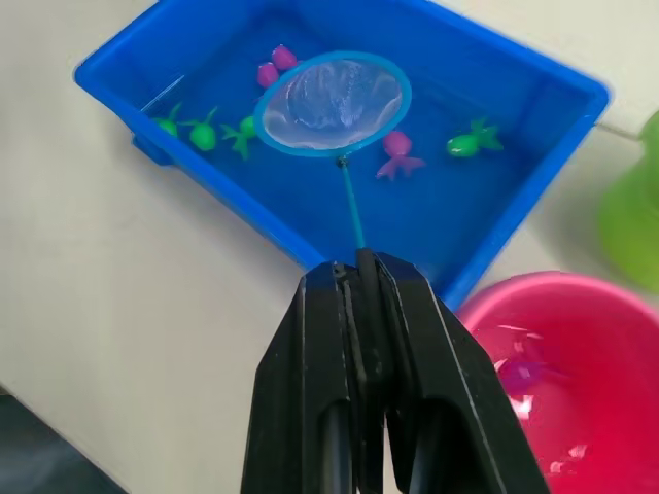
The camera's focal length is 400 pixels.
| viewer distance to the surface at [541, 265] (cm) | 27 |
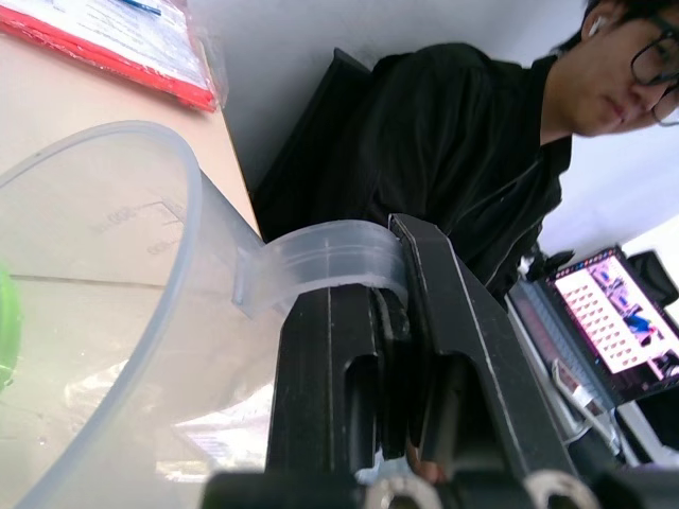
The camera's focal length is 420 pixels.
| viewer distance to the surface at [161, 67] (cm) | 43 |
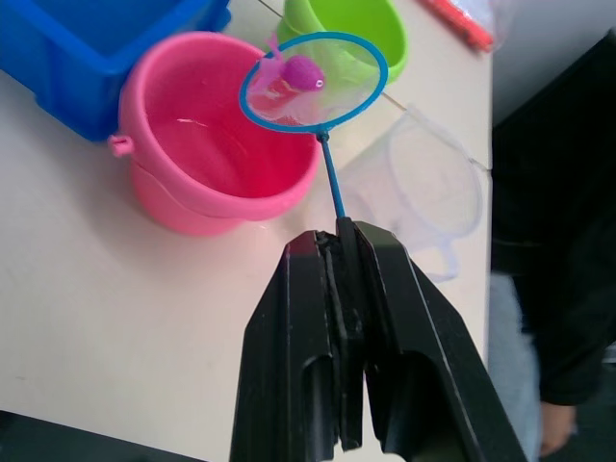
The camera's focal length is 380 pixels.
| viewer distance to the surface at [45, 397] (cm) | 20 |
